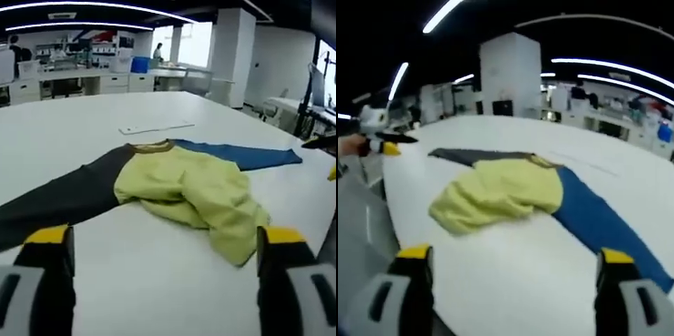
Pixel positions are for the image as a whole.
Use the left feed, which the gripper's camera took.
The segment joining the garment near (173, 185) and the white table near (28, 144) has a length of 44.2 cm.
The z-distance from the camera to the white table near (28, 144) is 44.9 cm.
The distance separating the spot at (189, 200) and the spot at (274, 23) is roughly 600.2 cm.
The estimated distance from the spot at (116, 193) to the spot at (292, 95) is 534.5 cm.
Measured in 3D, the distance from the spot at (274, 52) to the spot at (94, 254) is 581.7 cm.
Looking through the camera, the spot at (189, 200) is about 30.3 cm away.
